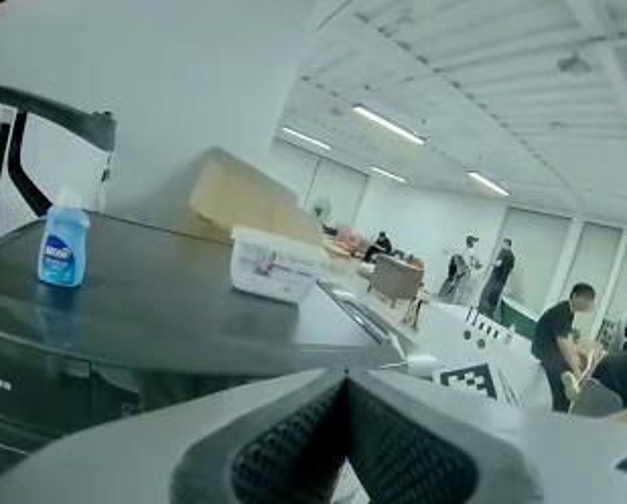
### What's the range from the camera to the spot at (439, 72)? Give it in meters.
It's 2.57 metres away.

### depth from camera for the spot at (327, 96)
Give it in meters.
4.09 metres, roughly.

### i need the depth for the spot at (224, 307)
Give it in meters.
The camera is 0.43 metres from the spot at (224, 307).

